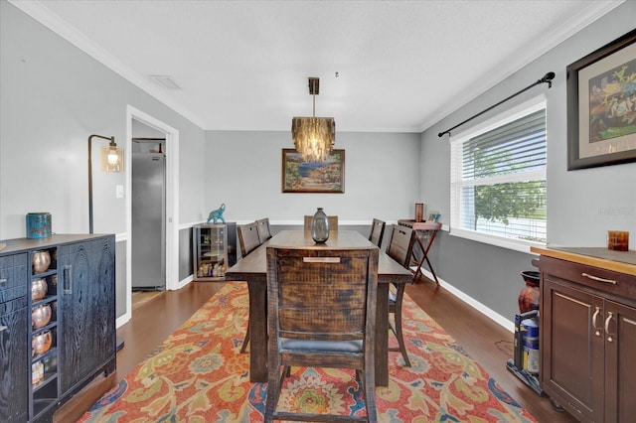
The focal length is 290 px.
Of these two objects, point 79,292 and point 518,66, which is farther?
point 518,66

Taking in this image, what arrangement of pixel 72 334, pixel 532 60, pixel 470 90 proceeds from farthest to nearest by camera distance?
pixel 470 90 → pixel 532 60 → pixel 72 334

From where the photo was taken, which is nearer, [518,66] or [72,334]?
[72,334]

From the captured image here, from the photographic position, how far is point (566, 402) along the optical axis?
1.54 m

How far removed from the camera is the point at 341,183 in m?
5.08

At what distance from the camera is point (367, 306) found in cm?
130

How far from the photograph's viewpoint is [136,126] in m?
4.48

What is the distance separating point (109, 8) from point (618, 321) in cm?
339

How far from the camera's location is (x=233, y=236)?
16.1 ft

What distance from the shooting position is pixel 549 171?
2.33 m

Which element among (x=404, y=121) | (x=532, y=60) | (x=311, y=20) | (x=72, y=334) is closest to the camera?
(x=72, y=334)

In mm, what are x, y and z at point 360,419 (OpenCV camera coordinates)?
(187, 922, 1283)

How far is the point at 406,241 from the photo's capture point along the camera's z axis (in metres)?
2.04

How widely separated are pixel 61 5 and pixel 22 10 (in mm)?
214

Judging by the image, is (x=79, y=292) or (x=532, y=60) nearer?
(x=79, y=292)

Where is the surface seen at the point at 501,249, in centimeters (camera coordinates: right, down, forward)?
(184, 38, 291)

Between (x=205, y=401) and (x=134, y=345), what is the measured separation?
3.69ft

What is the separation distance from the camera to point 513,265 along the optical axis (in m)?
2.73

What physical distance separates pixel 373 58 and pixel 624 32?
162 centimetres

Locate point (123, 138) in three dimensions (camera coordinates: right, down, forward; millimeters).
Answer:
(-1918, -721, 2861)

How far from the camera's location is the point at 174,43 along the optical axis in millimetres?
2383

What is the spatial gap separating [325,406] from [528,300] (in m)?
1.67

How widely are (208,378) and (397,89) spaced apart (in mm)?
3341
